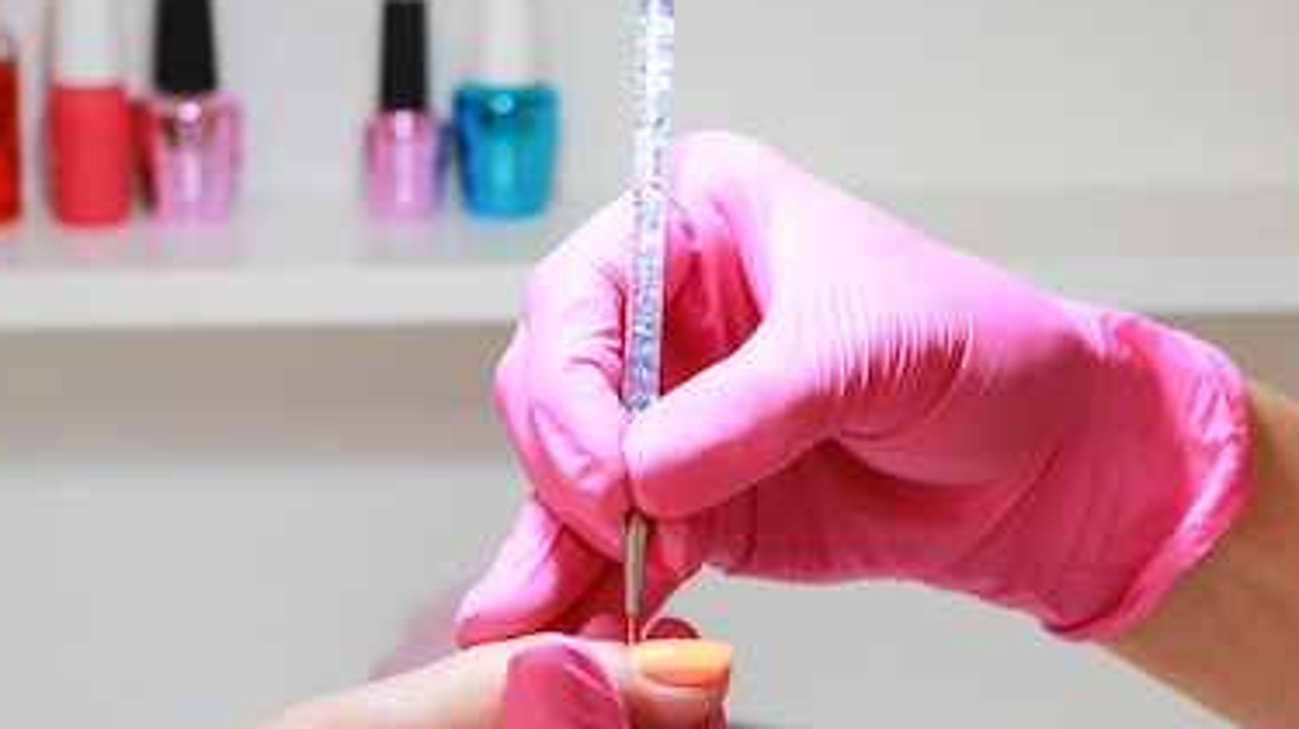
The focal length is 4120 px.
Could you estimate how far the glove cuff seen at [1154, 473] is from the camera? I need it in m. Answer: 0.999 m
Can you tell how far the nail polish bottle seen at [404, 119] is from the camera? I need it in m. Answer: 1.206 m
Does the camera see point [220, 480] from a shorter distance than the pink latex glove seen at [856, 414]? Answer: nope
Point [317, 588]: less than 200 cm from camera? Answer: yep
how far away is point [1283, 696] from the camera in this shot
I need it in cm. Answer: 101.4 cm
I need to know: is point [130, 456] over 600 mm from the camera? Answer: yep
